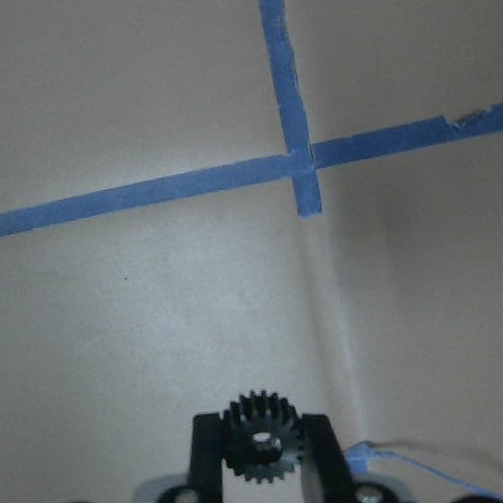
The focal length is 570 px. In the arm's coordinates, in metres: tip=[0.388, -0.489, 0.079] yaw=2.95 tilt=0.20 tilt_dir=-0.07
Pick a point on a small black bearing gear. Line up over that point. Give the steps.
Small black bearing gear: at (263, 434)
Where the gripper would land: (260, 450)
Error right in the image ≈ 0.001 m
Error up in the image ≈ 0.008 m
Image right, in the arm's axes = (cos(yaw), sin(yaw)) = (cos(2.95), sin(2.95)) = (-0.982, 0.190)
Image up, in the arm's axes = (-sin(yaw), cos(yaw)) = (-0.190, -0.982)
Move = error right * image right + error up * image up = 0.001 * (-0.982, 0.190) + 0.008 * (-0.190, -0.982) = (-0.003, -0.008) m
Goal = tip + move = (0.388, -0.489) + (-0.003, -0.008) = (0.385, -0.497) m
Distance to move = sqrt((-0.003)^2 + (-0.008)^2) = 0.009 m
Lined up already (within 0.02 m)? 0.009 < 0.02, so yes
